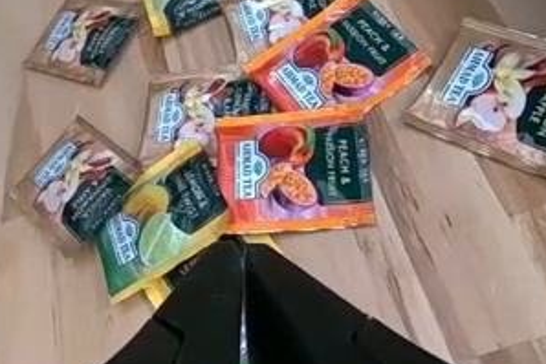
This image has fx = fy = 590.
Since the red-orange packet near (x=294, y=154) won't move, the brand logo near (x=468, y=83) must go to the left in the image to meet it.
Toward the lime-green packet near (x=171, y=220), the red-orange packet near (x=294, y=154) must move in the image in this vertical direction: down.
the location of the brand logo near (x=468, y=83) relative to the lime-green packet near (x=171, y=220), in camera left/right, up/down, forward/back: 143 millimeters to the right, 68 millimeters up and 24 millimeters back
